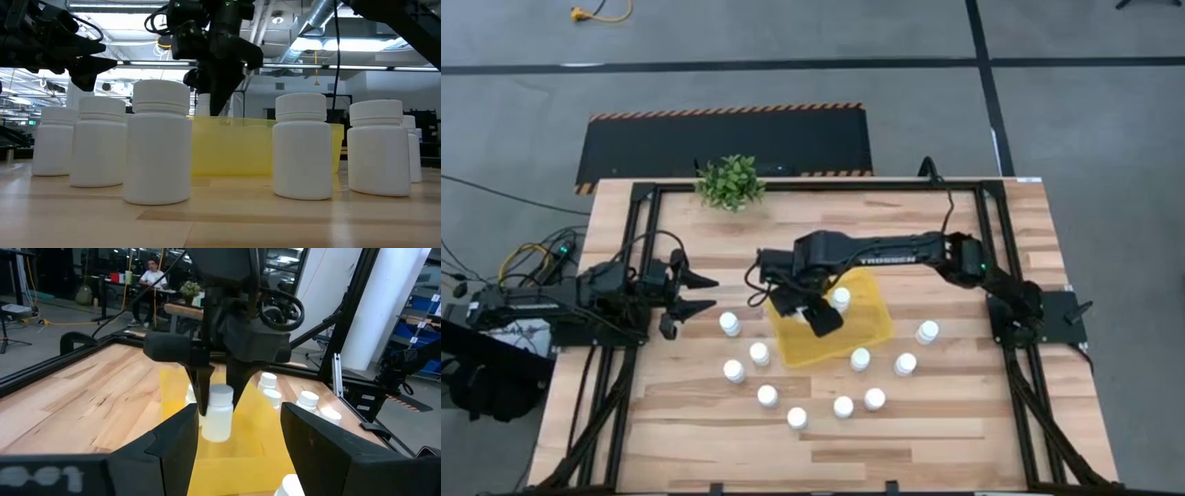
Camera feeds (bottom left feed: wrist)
the white pill bottle seen at column 218, row 413 width estimate (millimeters): 34
physical length of the white pill bottle seen at column 218, row 413 (millimeters): 77
measured depth of the table seen at column 89, row 403 (millimeters): 400
the white pill bottle seen at column 218, row 413 distance to camera (millimeters): 279
